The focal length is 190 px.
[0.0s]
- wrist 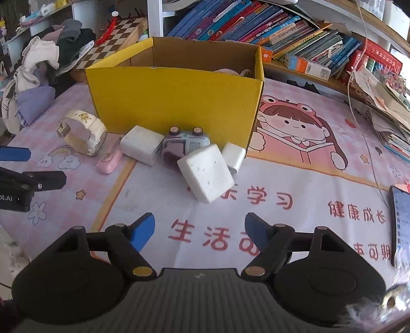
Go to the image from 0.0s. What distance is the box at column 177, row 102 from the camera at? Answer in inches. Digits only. 8.7
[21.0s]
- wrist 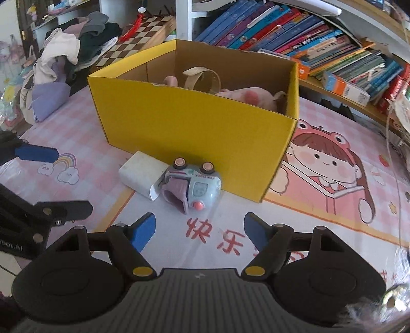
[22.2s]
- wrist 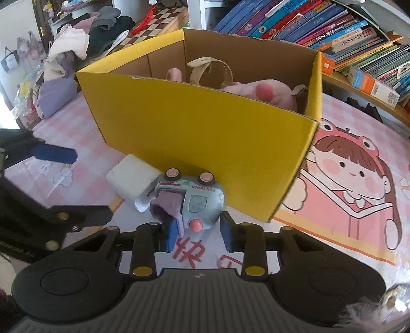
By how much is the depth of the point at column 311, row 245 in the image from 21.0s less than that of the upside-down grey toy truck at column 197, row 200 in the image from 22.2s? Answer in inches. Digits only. 2.5
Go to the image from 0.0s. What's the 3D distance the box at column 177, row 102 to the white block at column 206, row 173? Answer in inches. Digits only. 3.7
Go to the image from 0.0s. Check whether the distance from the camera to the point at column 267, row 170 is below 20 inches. yep
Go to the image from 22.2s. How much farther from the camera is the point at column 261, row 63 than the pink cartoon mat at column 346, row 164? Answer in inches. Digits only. 1.6
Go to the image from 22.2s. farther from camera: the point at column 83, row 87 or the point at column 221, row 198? point at column 83, row 87
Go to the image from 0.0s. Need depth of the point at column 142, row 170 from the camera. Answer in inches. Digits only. 9.6
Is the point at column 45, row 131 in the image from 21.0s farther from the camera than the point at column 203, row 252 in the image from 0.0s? yep
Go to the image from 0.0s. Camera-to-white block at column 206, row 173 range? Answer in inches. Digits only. 7.6
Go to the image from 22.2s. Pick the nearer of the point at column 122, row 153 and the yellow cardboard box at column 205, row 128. yellow cardboard box at column 205, row 128
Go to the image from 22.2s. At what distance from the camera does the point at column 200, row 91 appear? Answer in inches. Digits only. 4.1
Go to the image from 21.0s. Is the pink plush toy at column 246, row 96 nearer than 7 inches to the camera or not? nope
